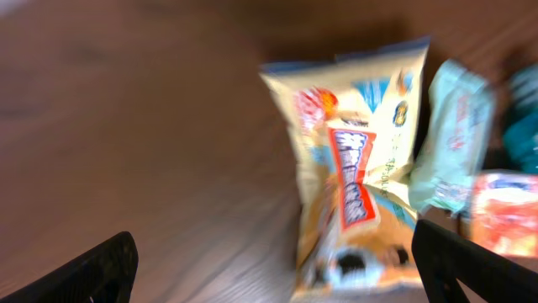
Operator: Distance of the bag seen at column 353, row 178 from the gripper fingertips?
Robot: 0.156 meters
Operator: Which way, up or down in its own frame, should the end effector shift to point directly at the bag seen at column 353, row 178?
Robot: down
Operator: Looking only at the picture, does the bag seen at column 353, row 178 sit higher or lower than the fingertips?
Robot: higher
